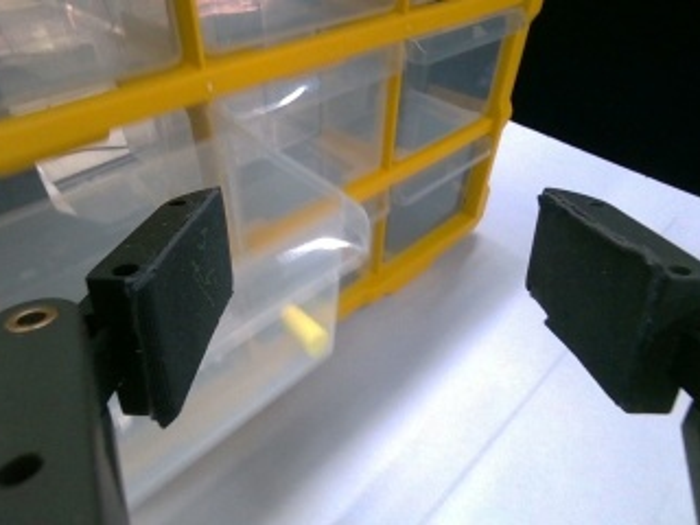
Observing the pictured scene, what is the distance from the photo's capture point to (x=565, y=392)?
0.332 m

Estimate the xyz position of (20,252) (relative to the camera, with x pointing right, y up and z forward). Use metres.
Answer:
(-0.117, 0.003, 0.167)

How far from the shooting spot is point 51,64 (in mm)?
160

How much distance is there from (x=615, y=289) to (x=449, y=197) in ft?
1.071

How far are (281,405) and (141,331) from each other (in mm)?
248

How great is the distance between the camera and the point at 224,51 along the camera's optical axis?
196 mm

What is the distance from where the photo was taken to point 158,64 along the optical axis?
182 millimetres

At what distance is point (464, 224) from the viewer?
429 mm

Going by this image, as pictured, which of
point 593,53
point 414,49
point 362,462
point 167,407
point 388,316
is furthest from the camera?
point 593,53

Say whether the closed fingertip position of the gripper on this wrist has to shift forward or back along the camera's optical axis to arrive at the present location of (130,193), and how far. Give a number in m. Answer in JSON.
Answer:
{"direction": "forward", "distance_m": 0.080}

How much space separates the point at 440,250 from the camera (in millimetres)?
417

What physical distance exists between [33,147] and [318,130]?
5.34 inches

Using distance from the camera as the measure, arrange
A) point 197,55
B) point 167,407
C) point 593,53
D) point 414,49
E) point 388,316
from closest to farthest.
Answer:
point 167,407
point 197,55
point 414,49
point 388,316
point 593,53

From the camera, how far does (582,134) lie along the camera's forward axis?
1044mm

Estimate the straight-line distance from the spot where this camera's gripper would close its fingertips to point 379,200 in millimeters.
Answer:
217

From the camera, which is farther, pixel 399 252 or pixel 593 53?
pixel 593 53

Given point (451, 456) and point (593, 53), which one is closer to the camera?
point (451, 456)

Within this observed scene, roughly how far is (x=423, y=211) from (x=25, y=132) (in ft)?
0.926

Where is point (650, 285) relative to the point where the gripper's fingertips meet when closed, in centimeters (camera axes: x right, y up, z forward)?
(4.6, -0.8, -2.9)

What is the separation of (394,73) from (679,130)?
2.988 ft

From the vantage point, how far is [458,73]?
32.3 cm

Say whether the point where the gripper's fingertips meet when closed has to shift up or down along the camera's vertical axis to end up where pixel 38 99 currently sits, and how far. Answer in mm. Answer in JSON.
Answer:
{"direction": "up", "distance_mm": 51}

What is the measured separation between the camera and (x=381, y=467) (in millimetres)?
286

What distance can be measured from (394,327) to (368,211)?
100 mm

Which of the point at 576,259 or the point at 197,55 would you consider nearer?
the point at 576,259

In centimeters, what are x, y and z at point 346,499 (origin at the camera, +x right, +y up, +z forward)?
(-0.2, -13.6, 27.1)

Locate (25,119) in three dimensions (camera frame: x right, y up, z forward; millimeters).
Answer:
(-109, 48, 157)
